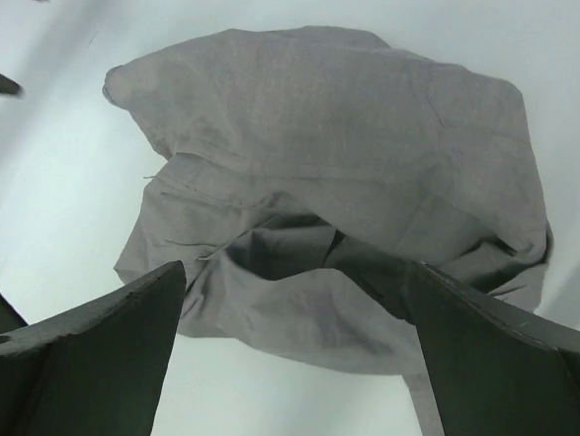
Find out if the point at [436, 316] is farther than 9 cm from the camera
Yes.
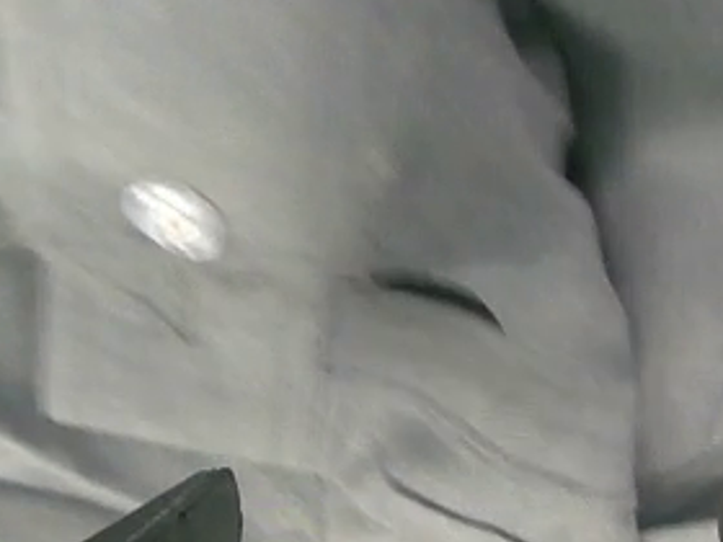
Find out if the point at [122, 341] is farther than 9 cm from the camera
Yes.
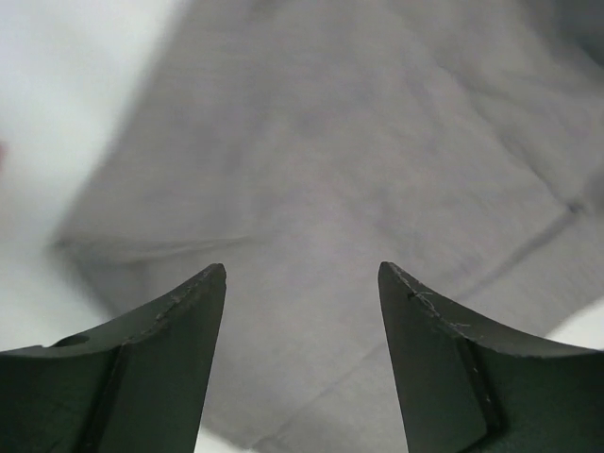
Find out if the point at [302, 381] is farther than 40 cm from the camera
No.
